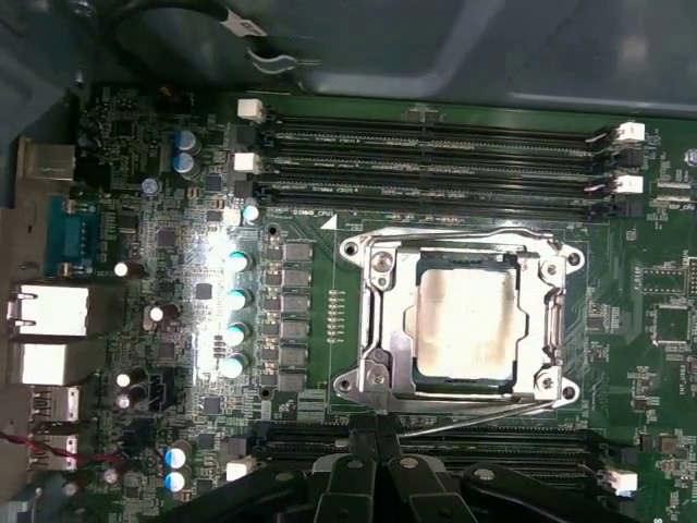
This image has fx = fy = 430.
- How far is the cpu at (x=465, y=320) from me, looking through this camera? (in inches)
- 6.8 in
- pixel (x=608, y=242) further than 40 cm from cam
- Nope
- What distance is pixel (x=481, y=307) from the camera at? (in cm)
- 17.4 cm
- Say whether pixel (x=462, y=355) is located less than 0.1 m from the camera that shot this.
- Nope
